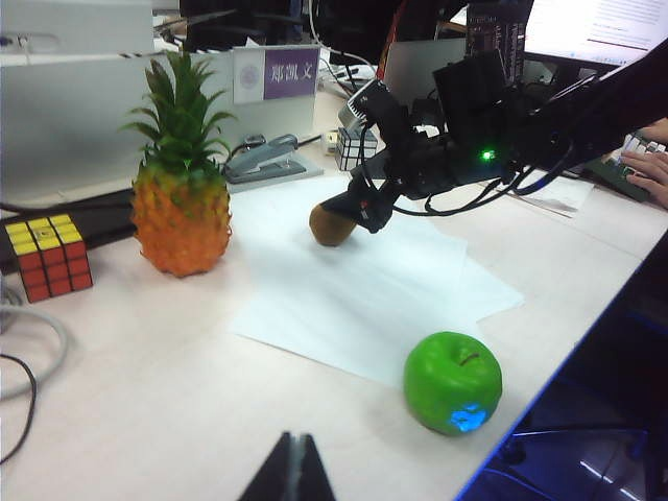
Is the pineapple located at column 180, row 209 positioned less than 20 cm from the arm's fingertips? Yes or no? no
Check the distance from my fingertips to the green apple. In cm, please. A rough figure will do. I'd put it at 29 cm.
